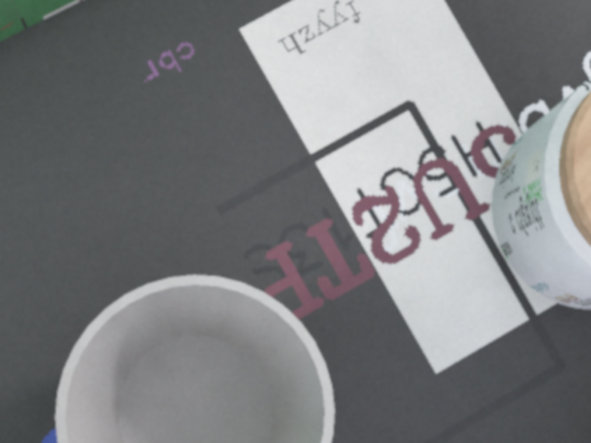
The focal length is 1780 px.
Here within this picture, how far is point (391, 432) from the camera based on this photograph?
25.12 inches

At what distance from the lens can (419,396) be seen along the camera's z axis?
0.640 metres

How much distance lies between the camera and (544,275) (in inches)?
23.84

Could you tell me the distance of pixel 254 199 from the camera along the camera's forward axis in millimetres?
644

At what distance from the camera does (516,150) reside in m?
0.616

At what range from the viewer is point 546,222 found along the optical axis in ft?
1.819

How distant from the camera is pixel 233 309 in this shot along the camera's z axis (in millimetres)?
584

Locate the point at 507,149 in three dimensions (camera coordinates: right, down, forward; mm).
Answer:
(78, -26, 651)

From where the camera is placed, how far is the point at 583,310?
25.45 inches

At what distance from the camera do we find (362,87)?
0.650 m
